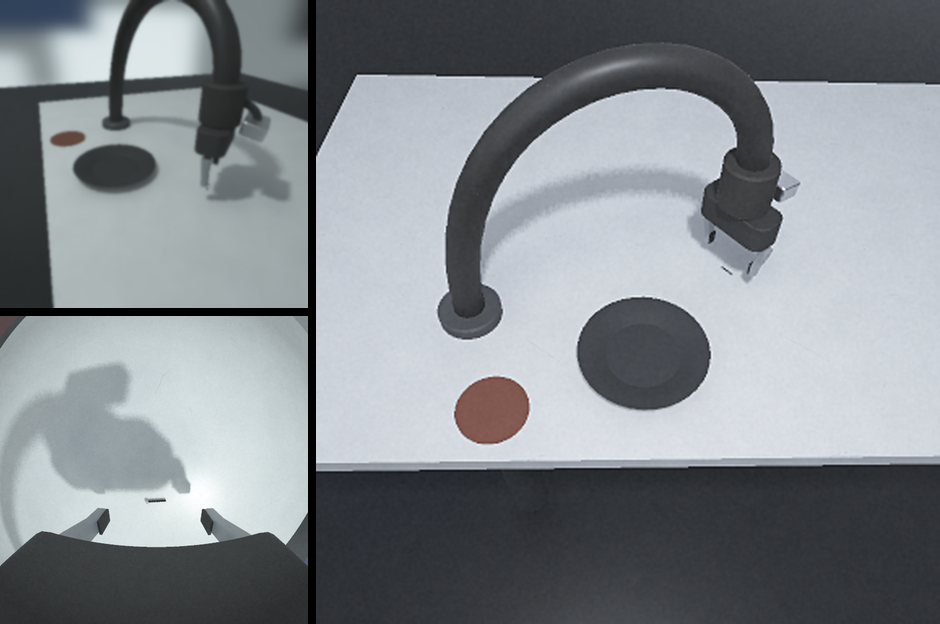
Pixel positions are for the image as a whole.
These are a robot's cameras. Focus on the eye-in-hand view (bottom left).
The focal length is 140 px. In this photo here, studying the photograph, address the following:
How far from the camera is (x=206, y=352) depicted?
0.11 m

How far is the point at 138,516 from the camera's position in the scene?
5.78 inches

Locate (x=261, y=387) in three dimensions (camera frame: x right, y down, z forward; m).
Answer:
(0.142, -0.109, 0.119)

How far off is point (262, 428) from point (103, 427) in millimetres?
188

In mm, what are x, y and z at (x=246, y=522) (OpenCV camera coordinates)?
(127, 72, 151)

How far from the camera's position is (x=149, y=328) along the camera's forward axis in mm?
107

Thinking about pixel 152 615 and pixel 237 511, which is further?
pixel 237 511

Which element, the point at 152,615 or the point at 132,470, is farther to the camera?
the point at 132,470

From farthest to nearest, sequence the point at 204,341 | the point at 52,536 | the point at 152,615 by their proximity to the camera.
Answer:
the point at 204,341 > the point at 52,536 > the point at 152,615

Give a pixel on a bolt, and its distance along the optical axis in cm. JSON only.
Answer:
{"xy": [161, 501], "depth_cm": 14.0}

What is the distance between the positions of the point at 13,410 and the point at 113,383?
179mm

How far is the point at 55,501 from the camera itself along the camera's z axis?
14.5cm

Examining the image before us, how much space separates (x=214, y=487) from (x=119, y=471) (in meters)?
0.10

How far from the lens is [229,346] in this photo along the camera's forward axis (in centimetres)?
11.0

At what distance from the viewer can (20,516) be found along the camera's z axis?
0.15 m

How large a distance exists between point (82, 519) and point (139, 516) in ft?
0.24

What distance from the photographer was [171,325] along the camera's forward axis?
10.5 centimetres

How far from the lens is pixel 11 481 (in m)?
0.14
